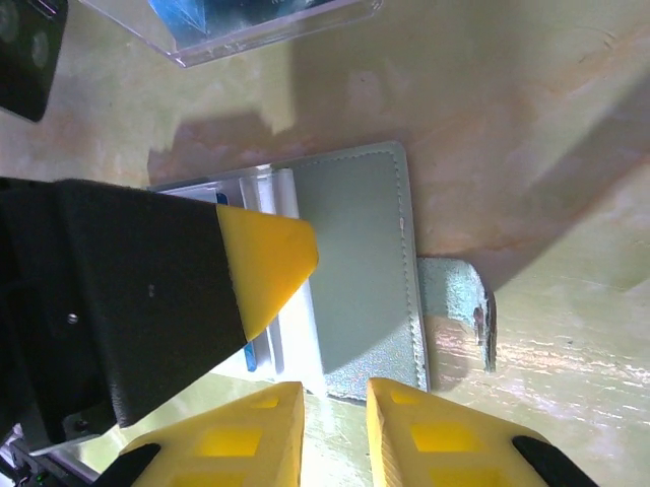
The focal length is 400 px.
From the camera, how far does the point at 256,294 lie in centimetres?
10.2

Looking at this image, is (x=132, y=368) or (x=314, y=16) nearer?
(x=132, y=368)

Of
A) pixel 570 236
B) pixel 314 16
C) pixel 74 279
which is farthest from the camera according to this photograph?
pixel 314 16

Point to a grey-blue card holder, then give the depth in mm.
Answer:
[361, 264], 157 mm

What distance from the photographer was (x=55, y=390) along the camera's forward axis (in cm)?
9.3

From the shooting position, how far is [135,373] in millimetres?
90

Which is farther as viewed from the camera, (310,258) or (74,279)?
(310,258)

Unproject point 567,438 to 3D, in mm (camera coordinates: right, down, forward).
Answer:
(79, 65, 130)

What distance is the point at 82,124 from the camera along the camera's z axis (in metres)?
0.243

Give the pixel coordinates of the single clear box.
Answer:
(305,25)

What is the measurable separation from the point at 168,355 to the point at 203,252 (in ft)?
0.084

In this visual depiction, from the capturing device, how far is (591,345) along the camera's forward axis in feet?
0.393

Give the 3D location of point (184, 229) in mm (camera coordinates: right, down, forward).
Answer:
(-33, -3, 92)

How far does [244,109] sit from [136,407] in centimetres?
12.7

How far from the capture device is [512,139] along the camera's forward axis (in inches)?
4.71

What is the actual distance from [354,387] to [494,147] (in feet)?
0.364

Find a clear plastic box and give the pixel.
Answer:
(254, 25)

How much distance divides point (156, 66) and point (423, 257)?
0.161 metres

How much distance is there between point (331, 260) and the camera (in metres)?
0.163

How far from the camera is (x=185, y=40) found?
0.561 feet
